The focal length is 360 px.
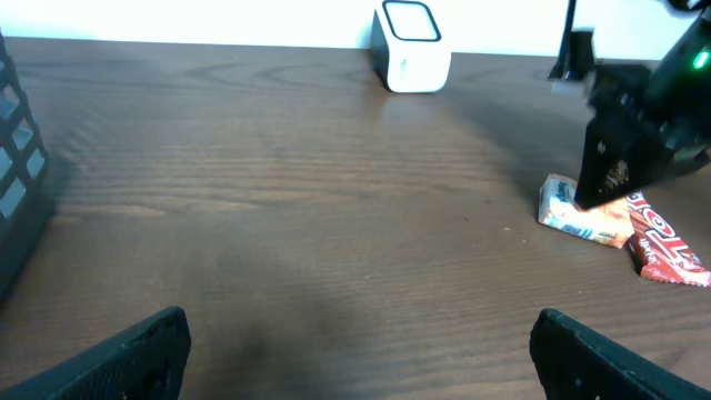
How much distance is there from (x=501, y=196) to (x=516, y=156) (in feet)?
0.277

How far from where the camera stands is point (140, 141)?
34.9 cm

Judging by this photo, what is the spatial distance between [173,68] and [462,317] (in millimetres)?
454

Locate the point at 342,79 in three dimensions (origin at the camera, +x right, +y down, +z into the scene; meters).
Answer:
(-0.021, -0.170, 0.502)

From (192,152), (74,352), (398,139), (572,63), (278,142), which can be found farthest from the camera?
(398,139)

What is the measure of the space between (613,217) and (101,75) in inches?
22.52

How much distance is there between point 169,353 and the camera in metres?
0.091

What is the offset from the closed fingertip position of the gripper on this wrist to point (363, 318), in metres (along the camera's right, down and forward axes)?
(0.005, 0.047, 0.153)

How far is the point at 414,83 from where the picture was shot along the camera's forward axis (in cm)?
48.7

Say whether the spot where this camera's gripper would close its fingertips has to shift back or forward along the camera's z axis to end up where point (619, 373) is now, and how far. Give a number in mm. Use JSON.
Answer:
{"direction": "back", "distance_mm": 31}

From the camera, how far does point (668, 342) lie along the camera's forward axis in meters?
0.266

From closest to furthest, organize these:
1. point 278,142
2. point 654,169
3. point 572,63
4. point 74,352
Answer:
point 74,352 → point 654,169 → point 572,63 → point 278,142

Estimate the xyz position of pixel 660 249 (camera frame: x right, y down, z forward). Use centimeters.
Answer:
(26.4, 4.2, 31.2)

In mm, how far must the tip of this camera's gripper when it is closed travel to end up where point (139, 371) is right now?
50

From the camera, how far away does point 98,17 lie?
1.585 feet

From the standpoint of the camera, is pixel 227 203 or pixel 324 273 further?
pixel 227 203

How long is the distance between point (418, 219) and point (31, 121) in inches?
11.45

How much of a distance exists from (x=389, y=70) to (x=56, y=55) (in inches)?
16.51

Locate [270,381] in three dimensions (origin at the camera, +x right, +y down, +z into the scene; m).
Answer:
(-0.051, 0.106, 0.210)

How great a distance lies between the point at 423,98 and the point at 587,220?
0.863 feet

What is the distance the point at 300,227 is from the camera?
300mm

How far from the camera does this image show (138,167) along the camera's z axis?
32.3cm

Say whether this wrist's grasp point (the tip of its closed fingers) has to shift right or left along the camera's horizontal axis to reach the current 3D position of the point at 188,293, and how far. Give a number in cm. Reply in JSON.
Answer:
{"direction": "left", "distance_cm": 11.4}

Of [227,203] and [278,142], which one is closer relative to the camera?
[227,203]

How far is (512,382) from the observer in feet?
0.753

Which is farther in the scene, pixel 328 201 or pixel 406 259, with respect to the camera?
pixel 328 201

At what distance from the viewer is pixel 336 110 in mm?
441
